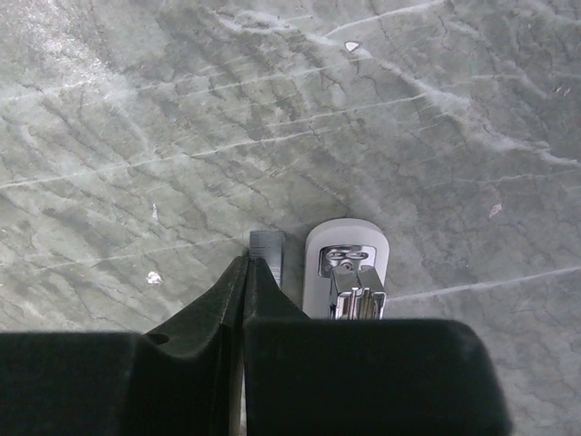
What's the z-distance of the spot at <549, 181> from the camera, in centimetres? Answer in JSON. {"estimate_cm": 14.3}
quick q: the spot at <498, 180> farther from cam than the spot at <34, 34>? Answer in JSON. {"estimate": true}
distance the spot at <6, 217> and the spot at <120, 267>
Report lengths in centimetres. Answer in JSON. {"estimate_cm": 4.5}
